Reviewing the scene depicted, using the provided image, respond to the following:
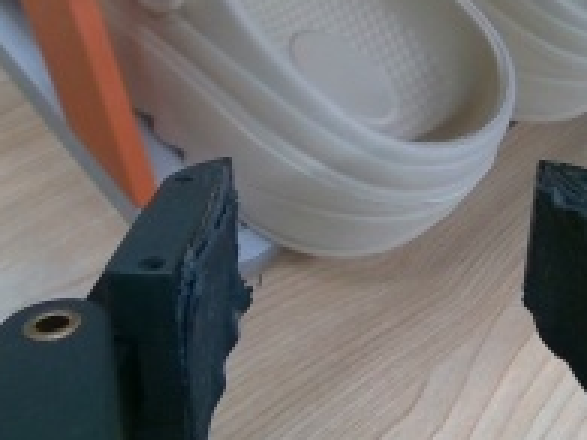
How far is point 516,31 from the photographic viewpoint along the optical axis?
0.218 meters

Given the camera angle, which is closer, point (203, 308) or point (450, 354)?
point (203, 308)

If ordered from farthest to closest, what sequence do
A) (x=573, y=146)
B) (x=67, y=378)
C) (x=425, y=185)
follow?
(x=573, y=146) > (x=425, y=185) > (x=67, y=378)

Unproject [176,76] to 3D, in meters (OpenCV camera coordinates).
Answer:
(-0.032, -0.039, 0.180)

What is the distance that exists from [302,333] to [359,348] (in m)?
0.019

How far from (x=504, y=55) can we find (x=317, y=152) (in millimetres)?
66

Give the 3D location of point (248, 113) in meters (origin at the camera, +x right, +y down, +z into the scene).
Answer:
(-0.011, -0.028, 0.169)

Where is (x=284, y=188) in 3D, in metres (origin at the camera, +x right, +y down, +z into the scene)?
(-0.002, -0.008, 0.174)

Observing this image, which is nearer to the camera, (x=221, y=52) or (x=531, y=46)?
(x=221, y=52)

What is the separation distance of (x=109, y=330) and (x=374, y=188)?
0.102 m

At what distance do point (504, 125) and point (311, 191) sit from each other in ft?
0.182

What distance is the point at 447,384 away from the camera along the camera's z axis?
8.01 inches

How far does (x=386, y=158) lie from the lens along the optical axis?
160 mm

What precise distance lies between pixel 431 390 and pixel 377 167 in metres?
0.080

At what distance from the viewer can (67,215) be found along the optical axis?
0.198 m

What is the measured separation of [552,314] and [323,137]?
0.081 m

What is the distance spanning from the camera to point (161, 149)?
0.676 ft

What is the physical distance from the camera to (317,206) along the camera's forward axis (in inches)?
6.84

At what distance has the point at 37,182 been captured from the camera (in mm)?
200

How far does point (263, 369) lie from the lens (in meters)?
0.191

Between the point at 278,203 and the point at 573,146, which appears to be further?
the point at 573,146

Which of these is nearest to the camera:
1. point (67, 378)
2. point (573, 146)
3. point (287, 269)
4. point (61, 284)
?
point (67, 378)

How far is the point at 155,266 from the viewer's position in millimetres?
79
